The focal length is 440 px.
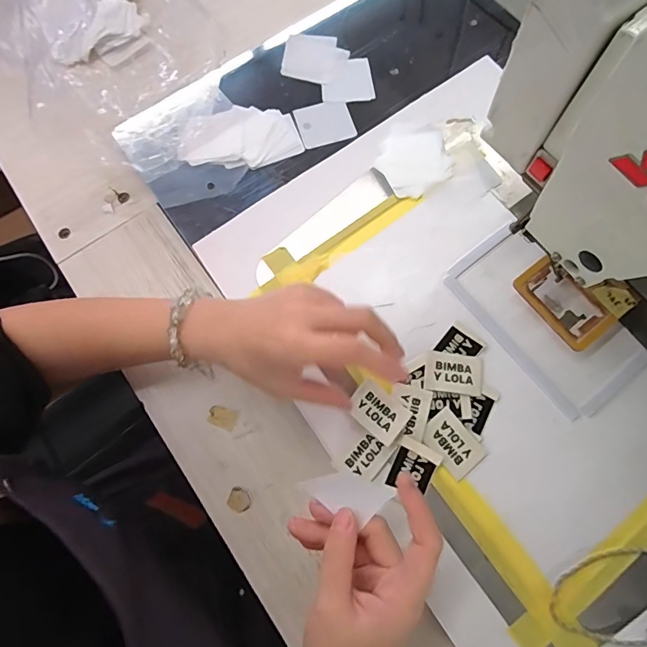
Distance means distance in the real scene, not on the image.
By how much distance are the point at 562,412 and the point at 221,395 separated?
0.978ft

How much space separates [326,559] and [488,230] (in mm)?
310

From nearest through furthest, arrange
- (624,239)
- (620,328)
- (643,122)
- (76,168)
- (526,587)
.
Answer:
1. (643,122)
2. (624,239)
3. (526,587)
4. (620,328)
5. (76,168)

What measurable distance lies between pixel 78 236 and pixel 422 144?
0.368 meters

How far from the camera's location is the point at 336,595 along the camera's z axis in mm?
270

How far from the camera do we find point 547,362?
1.238ft

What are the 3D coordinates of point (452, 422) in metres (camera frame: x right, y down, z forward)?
(0.109, 0.082, 0.367)

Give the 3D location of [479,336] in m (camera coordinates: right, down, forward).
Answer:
(0.140, 0.011, 0.382)

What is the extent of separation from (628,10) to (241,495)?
1.350 feet

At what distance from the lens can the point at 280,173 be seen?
44.6cm

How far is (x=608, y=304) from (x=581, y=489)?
0.512 feet

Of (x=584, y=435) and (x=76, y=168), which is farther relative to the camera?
(x=76, y=168)

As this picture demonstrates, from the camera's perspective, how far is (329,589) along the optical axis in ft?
0.891

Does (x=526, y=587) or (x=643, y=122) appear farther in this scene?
(x=526, y=587)

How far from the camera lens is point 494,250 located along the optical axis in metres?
0.404

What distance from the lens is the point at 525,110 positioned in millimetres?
256

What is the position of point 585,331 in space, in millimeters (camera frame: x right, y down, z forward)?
(225, 6, 361)

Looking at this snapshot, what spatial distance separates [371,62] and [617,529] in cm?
51.2

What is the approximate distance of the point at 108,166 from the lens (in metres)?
0.473

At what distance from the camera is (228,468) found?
397mm

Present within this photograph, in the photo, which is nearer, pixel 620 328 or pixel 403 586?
pixel 403 586

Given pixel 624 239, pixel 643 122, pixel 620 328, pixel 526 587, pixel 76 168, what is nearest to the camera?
pixel 643 122

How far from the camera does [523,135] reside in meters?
0.270
